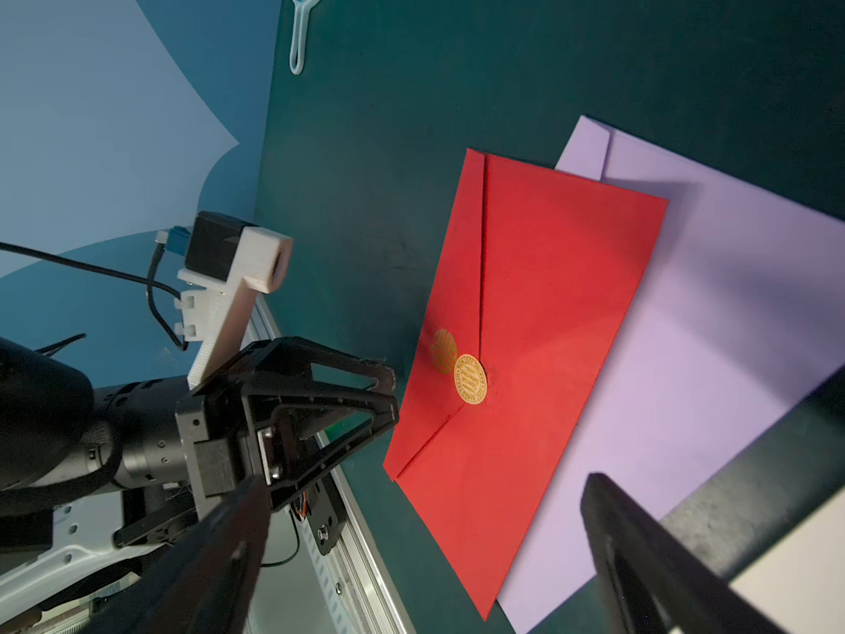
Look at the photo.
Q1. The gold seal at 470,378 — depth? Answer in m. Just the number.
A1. 0.206

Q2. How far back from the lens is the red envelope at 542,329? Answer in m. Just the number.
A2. 0.170

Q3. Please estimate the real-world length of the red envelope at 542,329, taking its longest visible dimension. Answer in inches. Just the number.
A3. 9.0

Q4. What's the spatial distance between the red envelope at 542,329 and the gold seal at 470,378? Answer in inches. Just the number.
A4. 2.2

